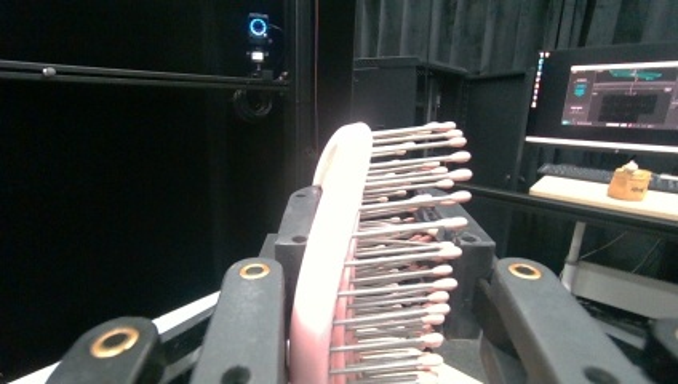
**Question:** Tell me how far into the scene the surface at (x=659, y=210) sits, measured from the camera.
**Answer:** Looks like 0.87 m.

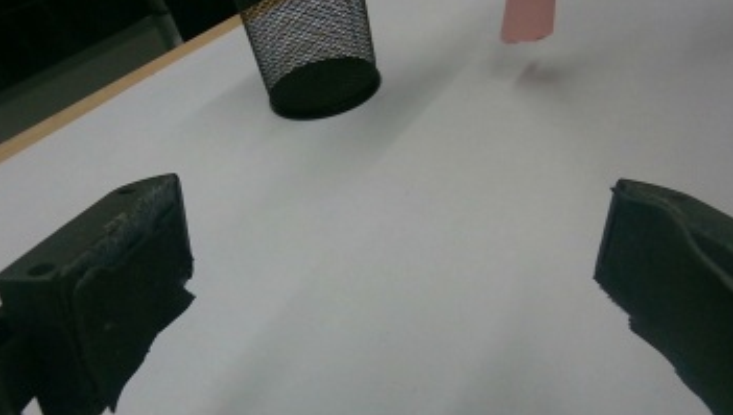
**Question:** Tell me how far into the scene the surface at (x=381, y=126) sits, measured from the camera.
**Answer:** Looks like 0.29 m.

